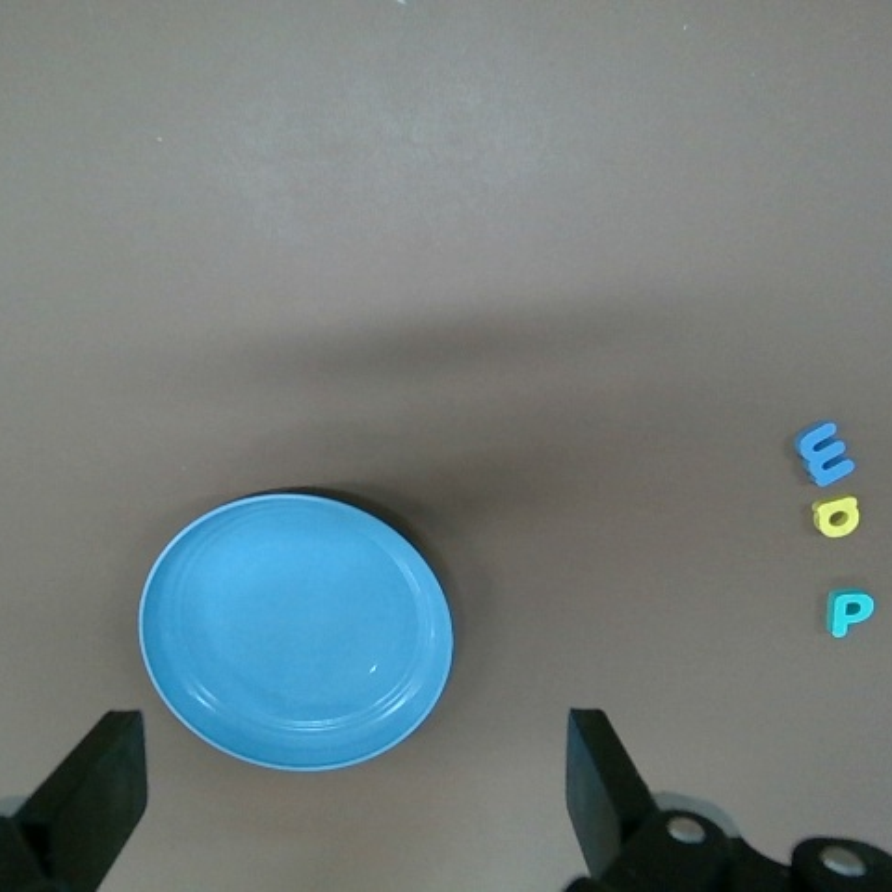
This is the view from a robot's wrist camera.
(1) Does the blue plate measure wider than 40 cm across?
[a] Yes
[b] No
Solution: b
